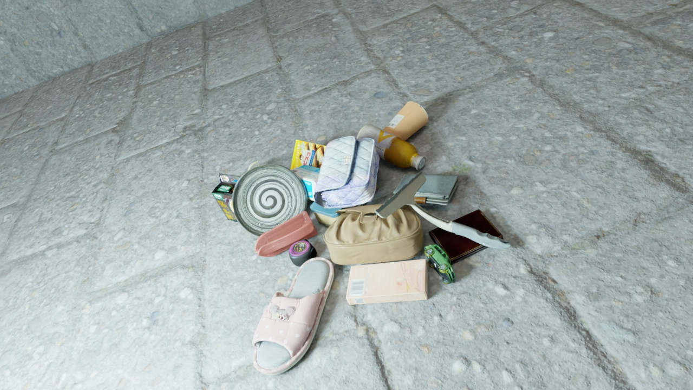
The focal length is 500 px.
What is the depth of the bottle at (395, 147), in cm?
126.3
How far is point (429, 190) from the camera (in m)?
1.12
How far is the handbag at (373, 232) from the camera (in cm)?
104.7
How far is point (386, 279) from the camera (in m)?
0.97
